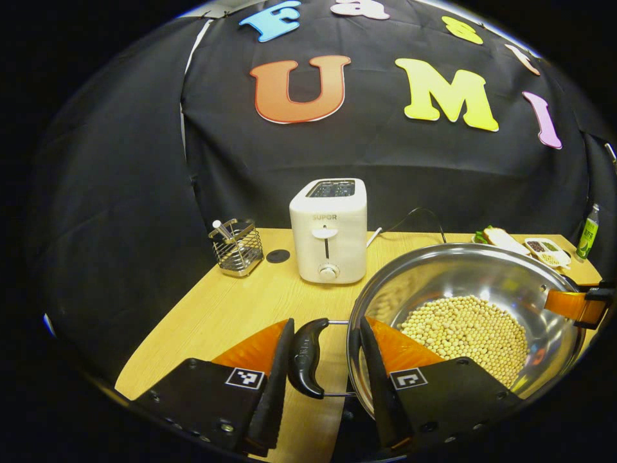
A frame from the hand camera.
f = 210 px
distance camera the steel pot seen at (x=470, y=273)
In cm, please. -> 20.3 cm
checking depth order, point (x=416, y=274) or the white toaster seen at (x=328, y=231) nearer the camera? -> point (x=416, y=274)
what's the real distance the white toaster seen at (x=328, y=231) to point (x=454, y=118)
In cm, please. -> 58.8 cm
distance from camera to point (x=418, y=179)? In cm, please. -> 53.7 cm
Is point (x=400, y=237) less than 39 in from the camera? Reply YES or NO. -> YES
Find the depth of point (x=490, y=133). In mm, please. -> 401 mm
